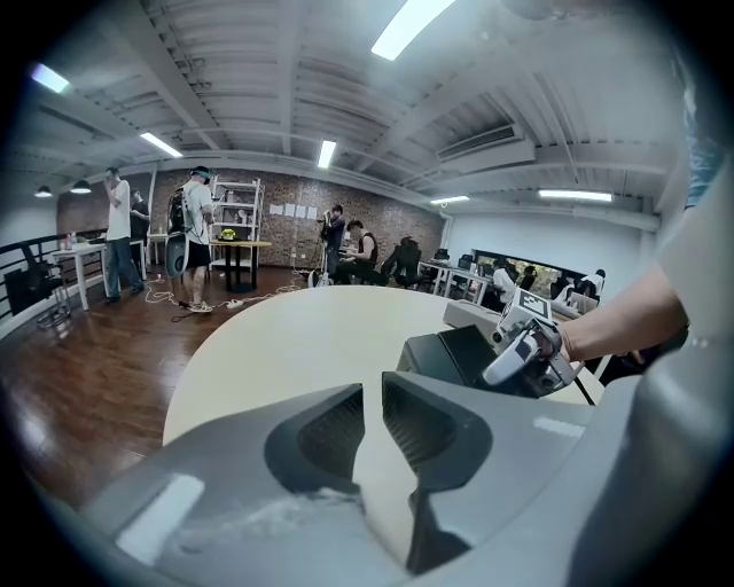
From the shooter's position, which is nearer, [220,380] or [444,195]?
[220,380]

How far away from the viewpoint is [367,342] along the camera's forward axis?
0.365 m

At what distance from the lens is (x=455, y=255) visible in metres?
5.218

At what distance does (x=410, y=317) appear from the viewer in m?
0.534

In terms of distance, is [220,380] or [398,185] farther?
[398,185]

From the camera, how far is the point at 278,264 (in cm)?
403.6

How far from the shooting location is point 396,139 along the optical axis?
2.192 m

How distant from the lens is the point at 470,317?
1.468ft

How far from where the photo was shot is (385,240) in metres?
5.005

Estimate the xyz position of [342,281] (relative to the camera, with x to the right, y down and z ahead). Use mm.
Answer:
(-402, -108, 2509)

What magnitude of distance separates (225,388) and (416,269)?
10.015ft

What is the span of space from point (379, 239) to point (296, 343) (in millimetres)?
4883

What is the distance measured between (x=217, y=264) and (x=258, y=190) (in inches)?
69.71

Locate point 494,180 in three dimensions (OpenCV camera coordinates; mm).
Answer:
(2772, -2404, 2954)

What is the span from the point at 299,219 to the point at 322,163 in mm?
1559

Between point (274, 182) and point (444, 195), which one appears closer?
point (274, 182)

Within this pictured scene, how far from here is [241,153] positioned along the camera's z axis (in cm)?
259.3
